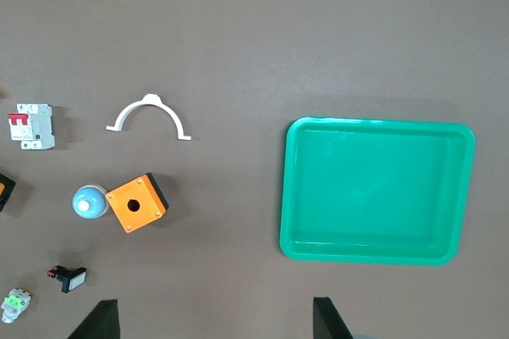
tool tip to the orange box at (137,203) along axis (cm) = 41.4
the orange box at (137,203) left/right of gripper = left
